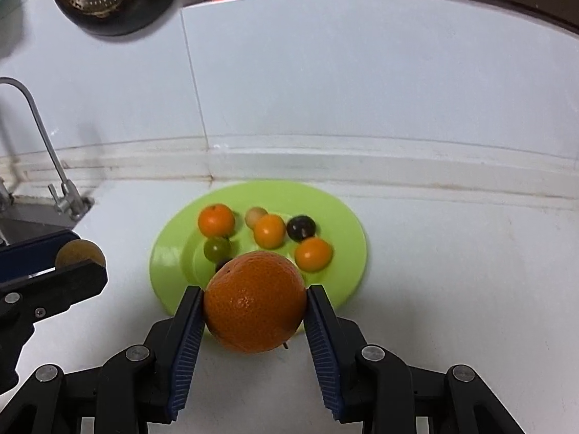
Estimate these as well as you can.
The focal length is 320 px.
Sliding the green plate at [179, 264] straight sideways out of the frame, which way is the longer trip, left or right?

Right

Of two statements, 'the green plate at [179, 264] is left of the centre' and 'the green plate at [179, 264] is right of the centre', which is true, the first or the second?

The first

Suppose the robot wants the faucet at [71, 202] to leave its view as fast as possible. Should it rotate the camera right or left?

Right

Which way, left or right, would the orange at [256, 296] travel in the picture if someone kicked it straight at the faucet?

Left

